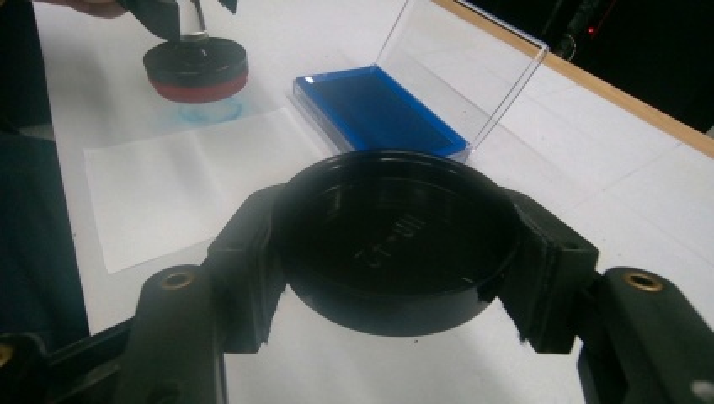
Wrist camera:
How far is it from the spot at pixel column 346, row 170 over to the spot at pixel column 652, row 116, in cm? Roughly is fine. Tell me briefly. Just about 47cm.
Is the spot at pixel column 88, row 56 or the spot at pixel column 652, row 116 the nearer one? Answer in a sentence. The spot at pixel column 88, row 56 is closer.
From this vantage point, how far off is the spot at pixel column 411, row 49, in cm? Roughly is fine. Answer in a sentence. The spot at pixel column 411, row 49 sits about 33cm away.
